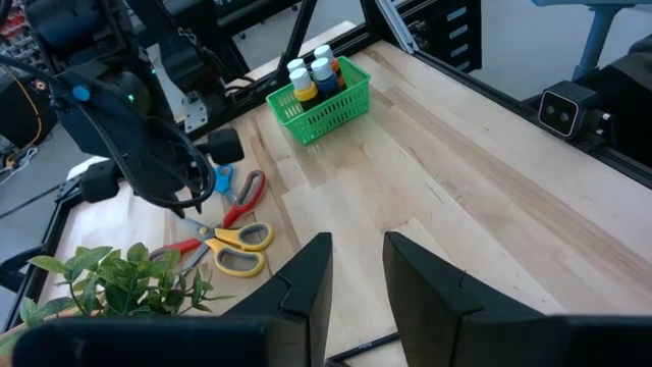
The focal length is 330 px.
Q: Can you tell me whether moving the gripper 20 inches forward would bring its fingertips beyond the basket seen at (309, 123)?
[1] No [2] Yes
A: [2]
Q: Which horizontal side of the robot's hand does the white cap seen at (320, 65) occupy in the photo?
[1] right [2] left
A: [2]
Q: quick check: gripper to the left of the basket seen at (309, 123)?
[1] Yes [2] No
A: [2]
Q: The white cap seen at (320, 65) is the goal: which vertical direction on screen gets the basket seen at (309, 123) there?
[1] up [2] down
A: [1]
